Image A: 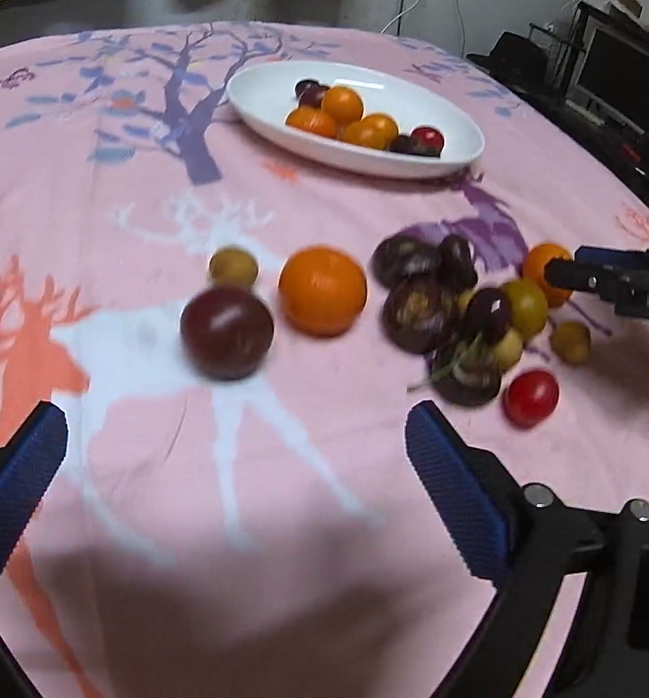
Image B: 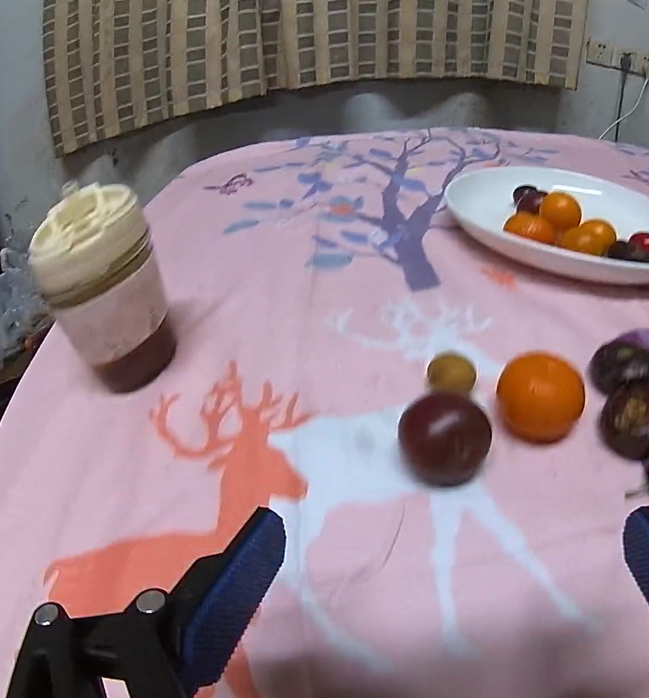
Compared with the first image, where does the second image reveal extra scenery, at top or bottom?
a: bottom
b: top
b
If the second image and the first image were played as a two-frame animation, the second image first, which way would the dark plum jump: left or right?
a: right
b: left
b
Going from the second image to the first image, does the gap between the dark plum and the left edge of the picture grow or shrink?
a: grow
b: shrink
b
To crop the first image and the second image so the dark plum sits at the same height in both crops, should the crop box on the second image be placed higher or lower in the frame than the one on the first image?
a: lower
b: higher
a
